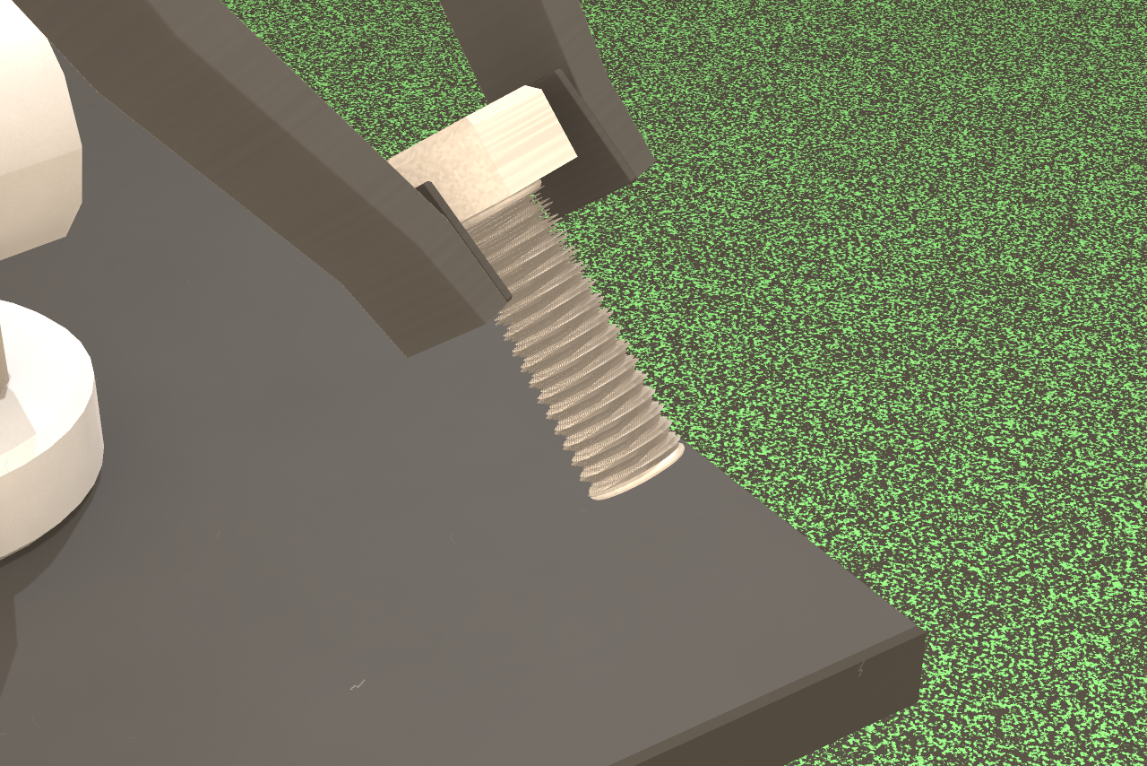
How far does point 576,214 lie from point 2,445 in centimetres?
214.6

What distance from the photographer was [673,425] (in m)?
2.352

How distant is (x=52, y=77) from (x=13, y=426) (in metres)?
0.107

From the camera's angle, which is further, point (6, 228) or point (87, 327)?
point (87, 327)

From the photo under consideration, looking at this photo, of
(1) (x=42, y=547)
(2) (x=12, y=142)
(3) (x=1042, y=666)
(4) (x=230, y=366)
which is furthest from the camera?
(3) (x=1042, y=666)

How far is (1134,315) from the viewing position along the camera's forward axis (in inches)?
100.54

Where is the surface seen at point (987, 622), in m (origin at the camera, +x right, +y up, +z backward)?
(0.394, -0.227, -2.066)

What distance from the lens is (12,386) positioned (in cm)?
66.5

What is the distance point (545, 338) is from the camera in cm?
37.9

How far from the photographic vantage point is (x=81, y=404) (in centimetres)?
66.2

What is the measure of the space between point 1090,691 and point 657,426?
5.516 feet

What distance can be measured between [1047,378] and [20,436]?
6.306 ft

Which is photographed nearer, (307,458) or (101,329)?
(307,458)

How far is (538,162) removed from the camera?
1.222ft

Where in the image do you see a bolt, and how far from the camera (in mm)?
(547,288), 380 mm

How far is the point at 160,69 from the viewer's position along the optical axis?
34.3cm

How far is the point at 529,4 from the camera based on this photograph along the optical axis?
38.9 centimetres

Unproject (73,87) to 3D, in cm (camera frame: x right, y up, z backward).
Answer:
(-21.5, 12.7, -93.4)
